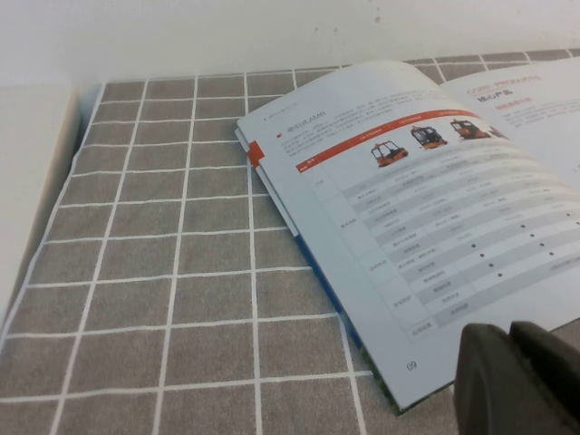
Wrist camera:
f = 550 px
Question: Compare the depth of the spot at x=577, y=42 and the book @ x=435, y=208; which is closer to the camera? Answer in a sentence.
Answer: It looks like the book @ x=435, y=208 is nearer.

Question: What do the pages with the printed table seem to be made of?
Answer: They seem to be made of paper.

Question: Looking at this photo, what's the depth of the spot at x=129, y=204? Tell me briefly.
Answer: Close to 0.40 m.

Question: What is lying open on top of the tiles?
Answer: An open book or brochure with printed pages is lying on the tiles.

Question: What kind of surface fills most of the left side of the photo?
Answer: It is a grey-brown tiled surface with pale grout lines.

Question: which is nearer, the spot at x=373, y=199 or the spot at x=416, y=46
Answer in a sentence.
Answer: The spot at x=373, y=199 is closer to the camera.

